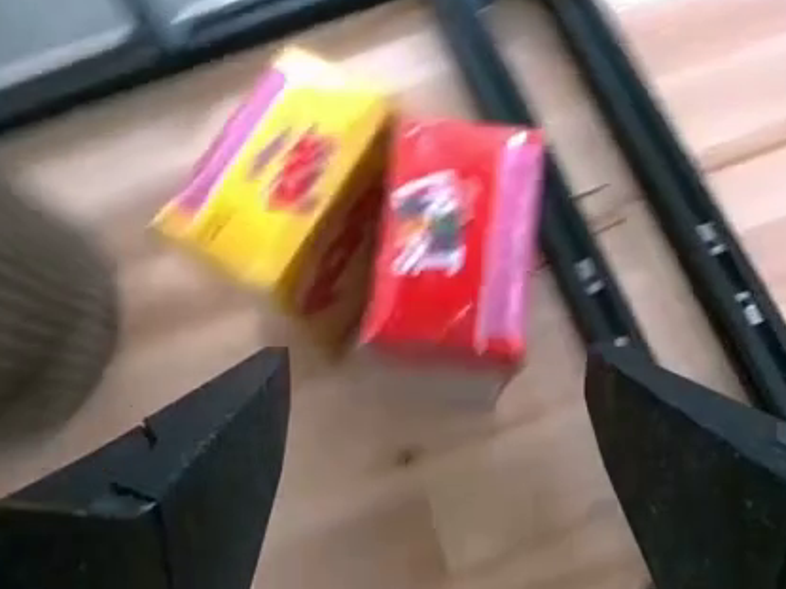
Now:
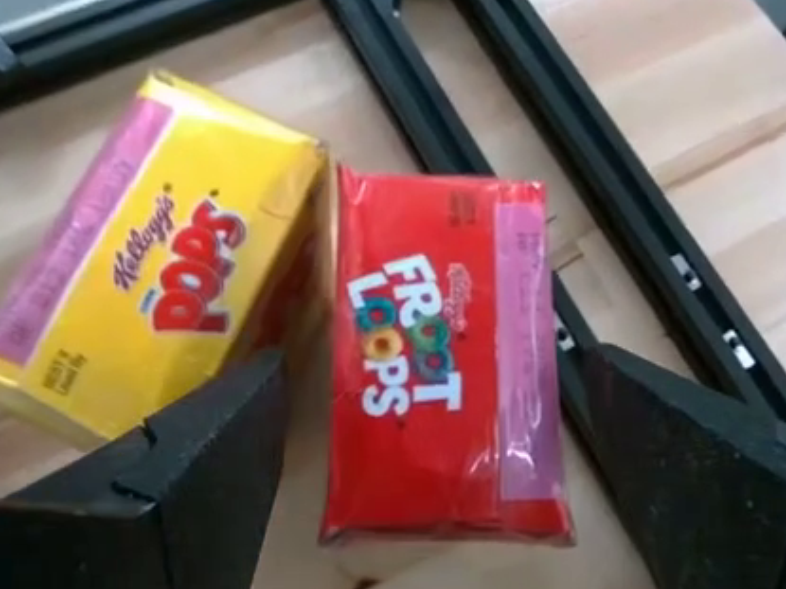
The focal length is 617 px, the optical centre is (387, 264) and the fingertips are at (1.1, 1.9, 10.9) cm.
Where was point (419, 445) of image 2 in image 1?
[427, 294]
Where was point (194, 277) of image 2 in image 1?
[296, 180]
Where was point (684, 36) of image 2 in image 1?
[750, 35]
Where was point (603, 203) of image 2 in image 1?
[645, 176]
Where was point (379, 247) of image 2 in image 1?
[418, 166]
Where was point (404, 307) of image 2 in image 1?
[430, 206]
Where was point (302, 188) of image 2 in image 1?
[371, 131]
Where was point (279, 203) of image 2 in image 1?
[354, 139]
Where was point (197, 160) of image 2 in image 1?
[304, 107]
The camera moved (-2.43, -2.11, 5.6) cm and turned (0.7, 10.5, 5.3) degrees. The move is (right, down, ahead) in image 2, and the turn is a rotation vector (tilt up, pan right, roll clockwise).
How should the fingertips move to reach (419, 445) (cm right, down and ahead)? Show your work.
Match in image 1: (427, 294)
Lens distortion: small
Corrected for the turn = (427, 294) rotated by (-0.7, -10.5, -5.3) degrees = (317, 303)
Parallax in y = 303 - 445 = -142 px
Pixels from centre = 303 - 264 = 39 px
Depth = (focal length × move down - pixels from centre × move ahead) / parallax = (617 × (-2.11) - 39 × 5.6) / (-142) = (-1301.87 - 218.4) / (-142) = -1520.27 / (-142) = 10.7 cm
Right of the camera = (x - centre x) × depth / focal length = (419 - 387) × 10.7 / 617 = 0.6 cm
Down from the camera = (y - centre y) × depth / focal length = (445 - 264) × 10.7 / 617 = 3.1 cm
From the fingertips = (right, down, depth) - fingertips = (0.6, 3.1, 10.7) - (1.1, 1.9, 10.9) = (-0.5, 1.2, -0.2) cm
Between the fingers? maybe
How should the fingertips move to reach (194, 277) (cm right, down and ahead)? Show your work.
Match in image 1: (296, 180)
Lens distortion: small
Corrected for the turn = (296, 180) rotated by (-0.7, -10.5, -5.3) degrees = (169, 198)
Parallax in y = 198 - 277 = -79 px
Pixels from centre = 198 - 264 = -66 px
Depth = (focal length × move down - pixels from centre × move ahead) / parallax = (617 × (-2.11) - (-66) × 5.6) / (-79) = (-1301.87 - (-369.6)) / (-79) = -932.27 / (-79) = 11.8 cm
Right of the camera = (x - centre x) × depth / focal length = (194 - 387) × 11.8 / 617 = -3.7 cm
Down from the camera = (y - centre y) × depth / focal length = (277 - 264) × 11.8 / 617 = 0.2 cm
From the fingertips = (right, down, depth) - fingertips = (-3.7, 0.2, 11.8) - (1.1, 1.9, 10.9) = (-4.8, -1.7, 0.9) cm
Between the fingers? maybe
